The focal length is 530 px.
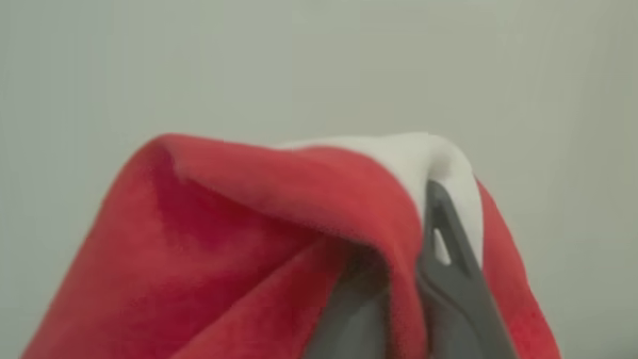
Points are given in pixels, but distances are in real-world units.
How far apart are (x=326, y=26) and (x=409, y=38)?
7.3cm

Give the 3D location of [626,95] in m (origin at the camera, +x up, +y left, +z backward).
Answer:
(0.097, -0.347, -0.539)

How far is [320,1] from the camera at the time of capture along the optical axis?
41.3 cm

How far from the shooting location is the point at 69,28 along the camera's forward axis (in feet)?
1.177

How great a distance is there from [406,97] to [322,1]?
0.338 feet

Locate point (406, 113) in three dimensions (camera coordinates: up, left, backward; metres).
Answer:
(0.058, -0.076, -0.448)

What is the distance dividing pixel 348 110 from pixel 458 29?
0.126m

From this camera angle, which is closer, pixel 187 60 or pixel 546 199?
pixel 187 60

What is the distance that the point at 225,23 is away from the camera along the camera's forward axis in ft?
1.292

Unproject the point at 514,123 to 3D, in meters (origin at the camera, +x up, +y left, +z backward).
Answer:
(0.056, -0.191, -0.489)

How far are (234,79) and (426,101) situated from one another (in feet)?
0.529

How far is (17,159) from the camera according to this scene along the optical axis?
359 millimetres

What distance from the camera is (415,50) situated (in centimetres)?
44.3

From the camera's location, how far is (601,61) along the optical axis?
513 mm

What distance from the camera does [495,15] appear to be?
1.513 ft

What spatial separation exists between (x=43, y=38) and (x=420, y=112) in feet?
0.890

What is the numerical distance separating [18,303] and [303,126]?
220mm

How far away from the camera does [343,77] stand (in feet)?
1.404

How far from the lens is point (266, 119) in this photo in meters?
0.416
